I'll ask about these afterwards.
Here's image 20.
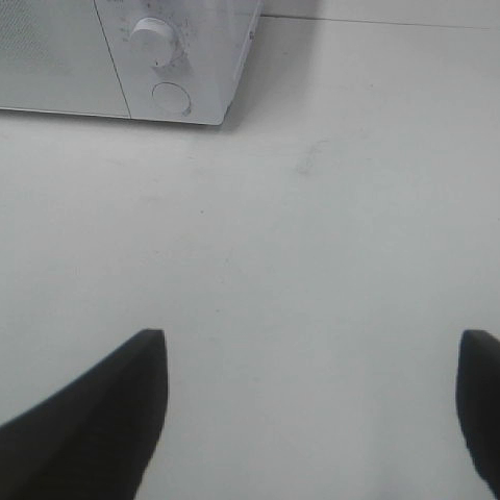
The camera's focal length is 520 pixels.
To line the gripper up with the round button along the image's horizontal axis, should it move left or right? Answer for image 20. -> Left.
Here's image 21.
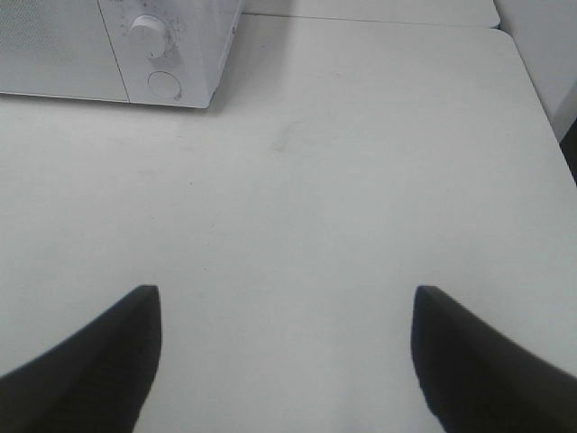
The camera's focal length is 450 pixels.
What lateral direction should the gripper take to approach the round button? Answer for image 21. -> Left.
